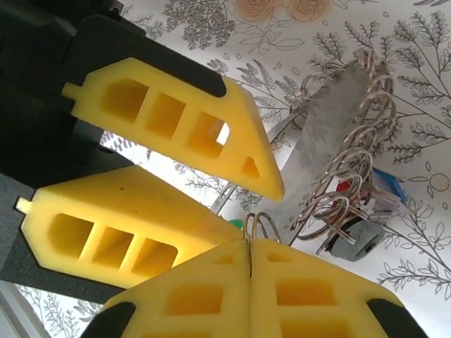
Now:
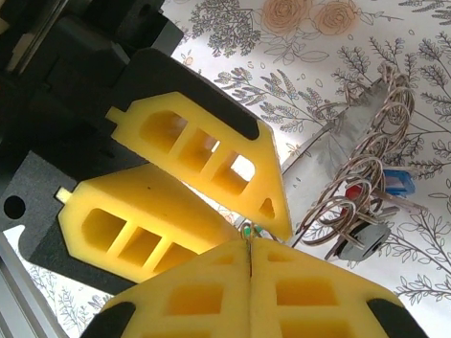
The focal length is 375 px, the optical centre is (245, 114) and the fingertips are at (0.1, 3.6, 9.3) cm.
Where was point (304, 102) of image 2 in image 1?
[282, 92]
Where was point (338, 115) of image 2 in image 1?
[315, 102]
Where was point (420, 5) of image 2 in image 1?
out of view
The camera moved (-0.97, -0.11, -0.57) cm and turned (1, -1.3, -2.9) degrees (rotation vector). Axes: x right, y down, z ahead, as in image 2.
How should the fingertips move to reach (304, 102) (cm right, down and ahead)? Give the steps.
In image 1: (282, 92)
Lens distortion: small
Without the rotation = (282, 92) rotated by (-1, 1.3, 2.9) degrees = (291, 101)
Shift in x = 291 - 304 = -13 px
Pixels from centre = 291 - 245 = 46 px
Depth = (focal length × move right - pixels from centre × move ahead) / shift = (375 × (-0.97) - 46 × (-0.57)) / (-13) = (-363.75 - (-26.22)) / (-13) = -337.53 / (-13) = 26.0 cm
Right of the camera = (x - centre x) × depth / focal length = (304 - 245) × 26.0 / 375 = 4.1 cm
Down from the camera = (y - centre y) × depth / focal length = (102 - 114) × 26.0 / 375 = -0.8 cm
From the fingertips = (right, down, depth) - fingertips = (4.1, -0.8, 26.0) - (0.1, 3.6, 9.3) = (4.0, -4.4, 16.7) cm
Between the fingers? no
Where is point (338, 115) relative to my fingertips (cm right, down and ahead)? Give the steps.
In image 1: (315, 102)
Lens distortion: small
Without the rotation = (315, 102) rotated by (-1, 1.3, 2.9) degrees = (324, 112)
Shift in x = 324 - 338 = -14 px
Pixels from centre = 324 - 245 = 79 px
Depth = (focal length × move right - pixels from centre × move ahead) / shift = (375 × (-0.97) - 79 × (-0.57)) / (-14) = (-363.75 - (-45.03)) / (-14) = -318.72 / (-14) = 22.8 cm
Right of the camera = (x - centre x) × depth / focal length = (338 - 245) × 22.8 / 375 = 5.7 cm
Down from the camera = (y - centre y) × depth / focal length = (115 - 114) × 22.8 / 375 = 0.1 cm
From the fingertips = (right, down, depth) - fingertips = (5.7, 0.1, 22.8) - (0.1, 3.6, 9.3) = (5.6, -3.5, 13.5) cm
Between the fingers? no
